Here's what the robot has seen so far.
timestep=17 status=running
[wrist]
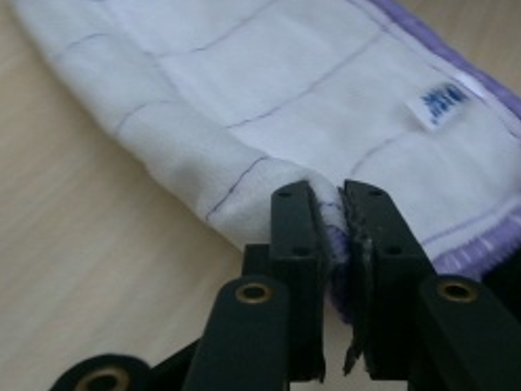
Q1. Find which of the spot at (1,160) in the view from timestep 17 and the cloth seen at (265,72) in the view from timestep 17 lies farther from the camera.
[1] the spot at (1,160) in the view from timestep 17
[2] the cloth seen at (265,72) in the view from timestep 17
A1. 2

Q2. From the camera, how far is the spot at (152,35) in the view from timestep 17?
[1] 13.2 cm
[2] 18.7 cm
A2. 2

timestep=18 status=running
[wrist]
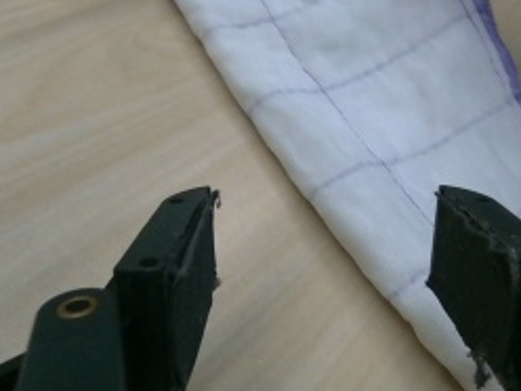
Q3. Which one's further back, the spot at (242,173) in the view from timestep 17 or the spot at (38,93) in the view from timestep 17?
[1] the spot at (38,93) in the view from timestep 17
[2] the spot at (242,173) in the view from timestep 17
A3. 1

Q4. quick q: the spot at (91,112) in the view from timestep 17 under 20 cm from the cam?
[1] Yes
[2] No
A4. 1

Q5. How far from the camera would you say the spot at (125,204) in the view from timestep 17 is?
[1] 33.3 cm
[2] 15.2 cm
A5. 2

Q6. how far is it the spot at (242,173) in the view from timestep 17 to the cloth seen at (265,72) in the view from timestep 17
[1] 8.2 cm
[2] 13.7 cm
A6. 1

